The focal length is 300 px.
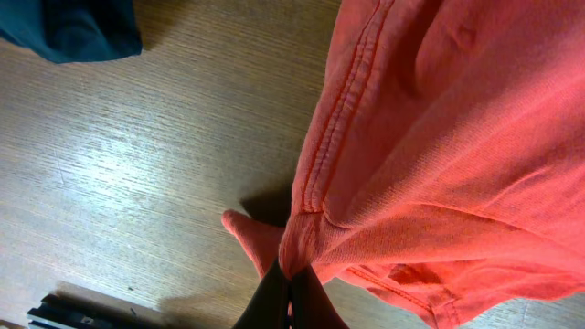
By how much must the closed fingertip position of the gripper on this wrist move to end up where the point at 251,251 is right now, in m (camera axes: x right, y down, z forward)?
(-0.024, 0.019, 0.085)

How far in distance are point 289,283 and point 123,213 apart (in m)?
0.19

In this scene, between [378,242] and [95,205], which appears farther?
[95,205]

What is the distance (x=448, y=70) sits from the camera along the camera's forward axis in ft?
0.46

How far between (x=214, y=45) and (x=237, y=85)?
0.97 inches

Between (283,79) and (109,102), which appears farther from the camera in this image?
(109,102)

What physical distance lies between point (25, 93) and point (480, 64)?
0.27m

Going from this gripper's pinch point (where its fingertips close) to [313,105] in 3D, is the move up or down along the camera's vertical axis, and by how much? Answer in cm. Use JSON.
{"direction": "up", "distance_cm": 6.8}

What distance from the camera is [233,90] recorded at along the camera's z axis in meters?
0.17

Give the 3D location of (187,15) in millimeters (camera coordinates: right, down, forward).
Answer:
(-58, -81, 161)

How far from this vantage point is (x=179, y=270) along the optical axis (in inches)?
9.32

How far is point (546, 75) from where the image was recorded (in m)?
0.13

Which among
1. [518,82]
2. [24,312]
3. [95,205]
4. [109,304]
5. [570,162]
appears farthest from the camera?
[24,312]

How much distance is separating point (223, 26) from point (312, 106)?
65mm

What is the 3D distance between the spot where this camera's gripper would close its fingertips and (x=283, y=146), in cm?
9.8

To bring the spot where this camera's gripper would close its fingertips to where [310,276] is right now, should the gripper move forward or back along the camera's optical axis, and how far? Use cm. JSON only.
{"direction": "back", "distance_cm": 1.9}

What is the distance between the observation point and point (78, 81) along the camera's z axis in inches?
7.26

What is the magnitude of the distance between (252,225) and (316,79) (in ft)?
0.33

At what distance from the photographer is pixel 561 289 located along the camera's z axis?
187mm

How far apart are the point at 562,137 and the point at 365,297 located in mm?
158

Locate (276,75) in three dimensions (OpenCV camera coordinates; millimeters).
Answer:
(-10, -50, 167)

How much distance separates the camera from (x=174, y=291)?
0.25 metres

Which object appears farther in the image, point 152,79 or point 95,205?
point 95,205

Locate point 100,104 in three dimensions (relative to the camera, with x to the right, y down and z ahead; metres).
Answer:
(-0.124, -0.039, 0.189)

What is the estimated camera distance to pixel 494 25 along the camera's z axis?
0.13 metres

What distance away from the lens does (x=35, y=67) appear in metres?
0.18

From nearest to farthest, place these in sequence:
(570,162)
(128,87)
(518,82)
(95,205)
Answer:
(518,82) → (570,162) → (128,87) → (95,205)
